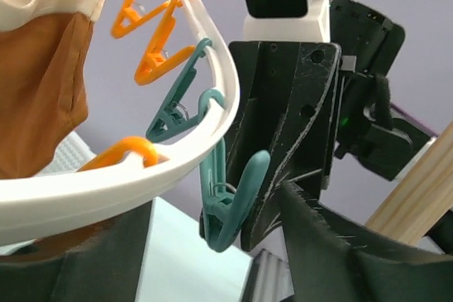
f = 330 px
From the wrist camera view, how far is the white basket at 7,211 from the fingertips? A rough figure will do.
approximately 94 millimetres
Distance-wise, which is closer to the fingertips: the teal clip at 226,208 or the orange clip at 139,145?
the teal clip
